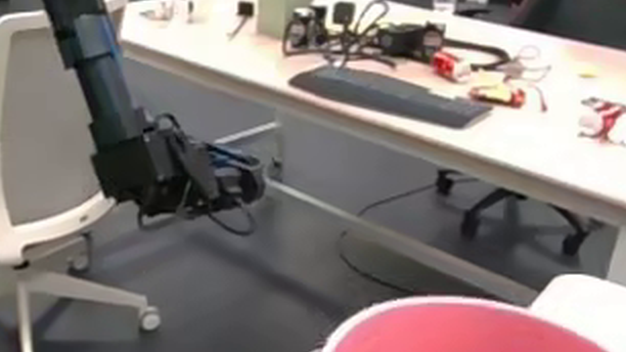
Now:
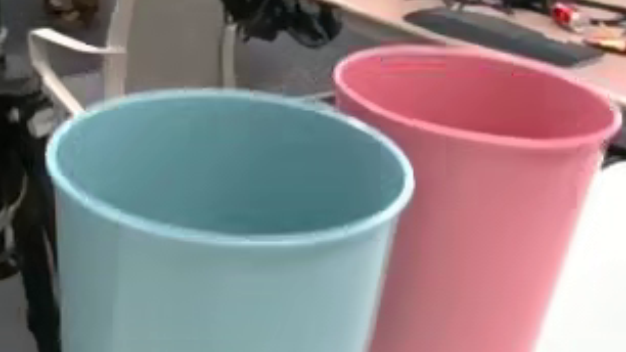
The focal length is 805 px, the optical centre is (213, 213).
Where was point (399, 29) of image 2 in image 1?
[288, 95]
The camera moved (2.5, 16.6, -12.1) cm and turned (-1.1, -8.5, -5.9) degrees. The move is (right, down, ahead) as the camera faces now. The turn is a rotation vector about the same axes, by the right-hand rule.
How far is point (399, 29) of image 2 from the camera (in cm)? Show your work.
Match in image 1: (288, 95)
Lens distortion: small
Corrected for the turn = (288, 95) rotated by (1.1, 8.5, 5.9) degrees = (424, 91)
Shift in y = 91 − 29 = 62 px
Pixels from centre = 91 − 213 = -122 px
Depth = (focal length × move down − pixels from centre × move ahead) ÷ shift = (805 × 16.6 − (-122) × (-12.1)) ÷ 62 = (13363 − 1476.2) ÷ 62 = 11886.8 ÷ 62 = 191.7 cm
